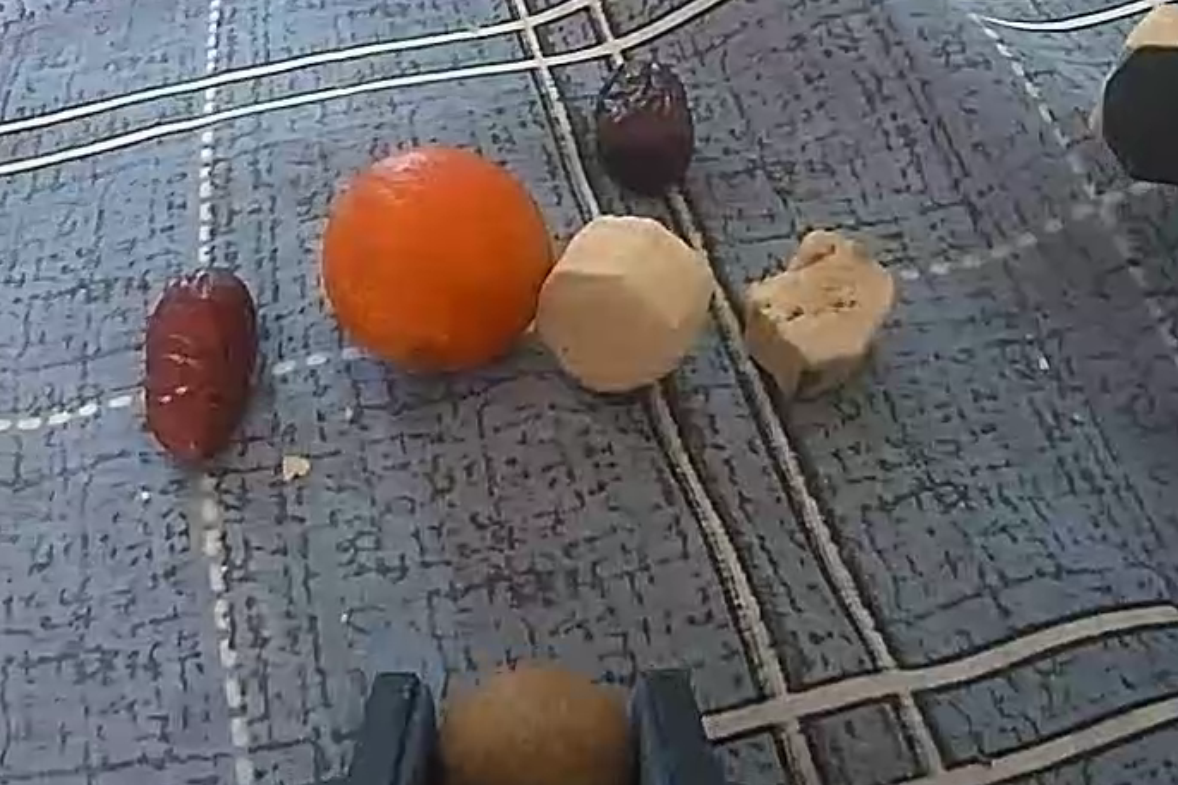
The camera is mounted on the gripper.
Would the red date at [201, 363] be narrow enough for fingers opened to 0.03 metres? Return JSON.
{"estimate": true}

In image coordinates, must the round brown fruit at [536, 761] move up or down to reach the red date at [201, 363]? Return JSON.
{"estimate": "up"}

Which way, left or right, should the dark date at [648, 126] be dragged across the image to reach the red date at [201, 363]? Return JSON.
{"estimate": "left"}

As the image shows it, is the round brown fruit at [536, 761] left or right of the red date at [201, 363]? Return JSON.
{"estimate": "right"}

